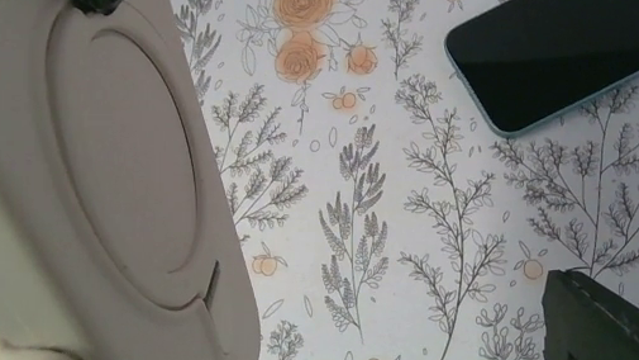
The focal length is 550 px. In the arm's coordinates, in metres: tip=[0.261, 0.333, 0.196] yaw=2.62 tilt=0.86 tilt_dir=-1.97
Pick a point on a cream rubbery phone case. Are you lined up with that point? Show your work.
Cream rubbery phone case: at (12, 103)
Spot straight below the gripper: (415, 335)
Gap right in the image ≈ -0.036 m
Gap up in the image ≈ 0.020 m
Image right, in the arm's axes = (cos(yaw), sin(yaw)) = (cos(2.62), sin(2.62)) = (-0.867, 0.498)
Image up, in the arm's axes = (-sin(yaw), cos(yaw)) = (-0.498, -0.867)
Move = gap right × image right + gap up × image up = -0.036 × (-0.867, 0.498) + 0.020 × (-0.498, -0.867) = (0.021, -0.035) m
Goal = tip + move = (0.261, 0.333) + (0.021, -0.035) = (0.282, 0.298) m
Length of the move = √(0.021² + (-0.035)²) = 0.041 m
Lined up (within 0.02 m)? 0.041 ≥ 0.02, so no
